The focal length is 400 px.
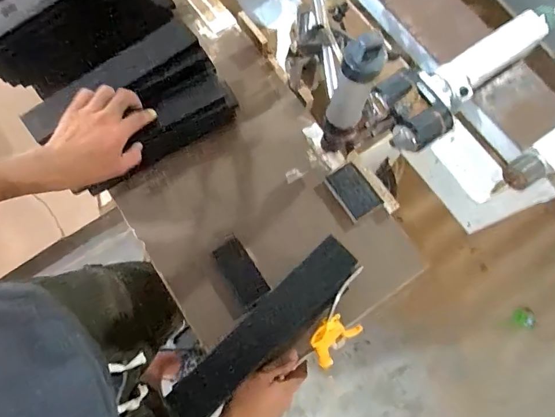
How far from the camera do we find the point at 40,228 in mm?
1406

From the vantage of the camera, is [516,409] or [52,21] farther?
[516,409]

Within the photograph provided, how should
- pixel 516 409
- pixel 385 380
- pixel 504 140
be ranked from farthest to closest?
1. pixel 516 409
2. pixel 385 380
3. pixel 504 140

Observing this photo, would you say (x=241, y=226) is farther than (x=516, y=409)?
No

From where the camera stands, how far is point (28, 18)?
0.592m

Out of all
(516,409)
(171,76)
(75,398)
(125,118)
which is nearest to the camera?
(75,398)

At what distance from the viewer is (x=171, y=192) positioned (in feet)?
2.302

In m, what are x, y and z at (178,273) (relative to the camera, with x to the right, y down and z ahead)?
(-0.167, 0.109, 0.670)

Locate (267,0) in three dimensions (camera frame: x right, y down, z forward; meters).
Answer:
(-0.022, -0.461, 0.884)

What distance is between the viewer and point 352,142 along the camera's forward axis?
727 mm

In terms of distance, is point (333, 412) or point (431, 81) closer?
point (431, 81)

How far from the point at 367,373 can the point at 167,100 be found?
1.170 m

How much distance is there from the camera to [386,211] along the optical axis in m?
0.679

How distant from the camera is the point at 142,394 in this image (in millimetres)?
617

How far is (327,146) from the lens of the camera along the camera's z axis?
0.640 m

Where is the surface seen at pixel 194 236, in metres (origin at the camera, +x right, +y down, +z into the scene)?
(-0.143, 0.048, 0.684)

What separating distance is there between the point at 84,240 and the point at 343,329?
121.0cm

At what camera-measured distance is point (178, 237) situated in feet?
2.239

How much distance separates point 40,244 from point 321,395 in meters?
1.134

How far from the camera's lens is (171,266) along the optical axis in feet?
2.199

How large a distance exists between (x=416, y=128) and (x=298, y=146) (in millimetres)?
207

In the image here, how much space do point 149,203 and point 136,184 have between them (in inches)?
1.69

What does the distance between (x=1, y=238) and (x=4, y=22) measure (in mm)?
1030
